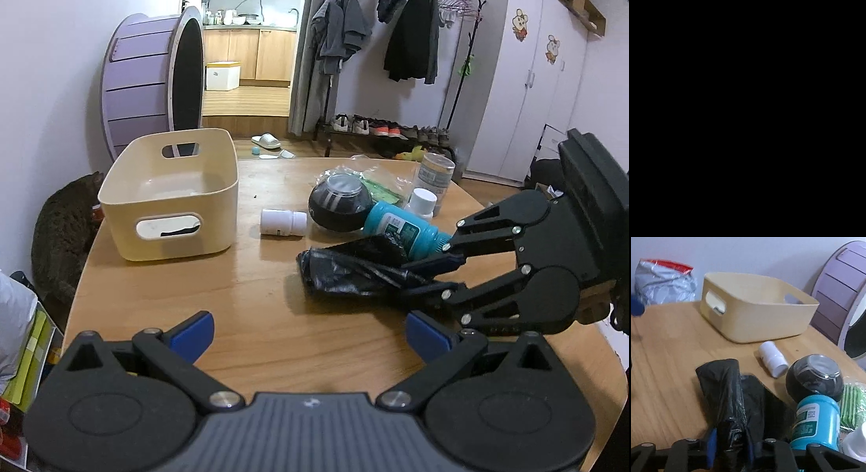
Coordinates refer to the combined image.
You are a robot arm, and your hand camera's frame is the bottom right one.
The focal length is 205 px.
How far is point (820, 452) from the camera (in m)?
0.08
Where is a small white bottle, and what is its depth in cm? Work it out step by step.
Position in the image: (772, 359)
Edges: (763, 365), (781, 353)
Apparent span = √((781 - 763)² + (365 - 353)²) = 22 px
Real span ≈ 2.9 cm
Distance = focal length × real span / apparent span = 205 × 2.9 / 22 = 27.0 cm
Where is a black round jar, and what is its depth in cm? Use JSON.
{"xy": [814, 379], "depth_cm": 20.2}
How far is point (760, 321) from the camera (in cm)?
27.3
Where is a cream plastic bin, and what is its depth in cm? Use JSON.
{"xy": [756, 304], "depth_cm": 24.9}
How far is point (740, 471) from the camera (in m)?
0.13
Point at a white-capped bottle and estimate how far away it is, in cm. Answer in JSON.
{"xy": [862, 441], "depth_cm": 14.5}
